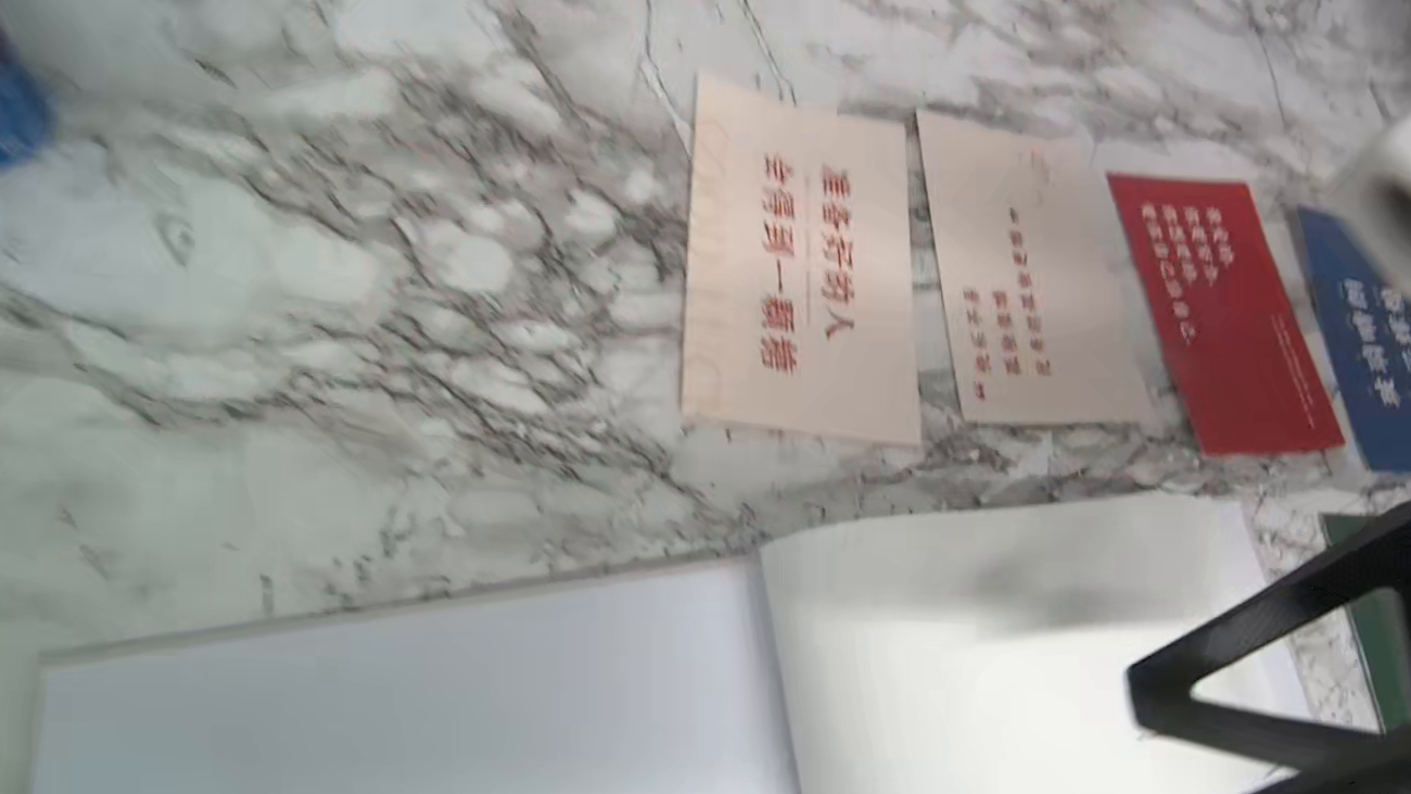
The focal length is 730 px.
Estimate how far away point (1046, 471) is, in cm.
28.5
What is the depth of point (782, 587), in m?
0.22
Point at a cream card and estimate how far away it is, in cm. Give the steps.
Location: (800, 230)
Edge pixels: (687, 253), (911, 265)
Size in the image = √((911 − 687)² + (265 − 253)²) = 224 px
Actual size ≈ 9.1 cm
Distance = focal length × actual size ÷ size in the image = 730 × 9.1 ÷ 224 = 29.7 cm
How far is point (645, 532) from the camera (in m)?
0.23
